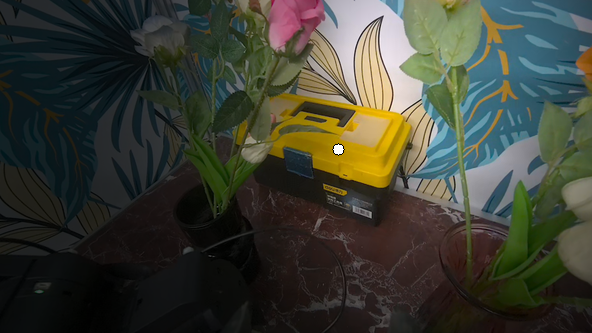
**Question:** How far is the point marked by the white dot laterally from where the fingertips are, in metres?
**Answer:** 0.034 m right

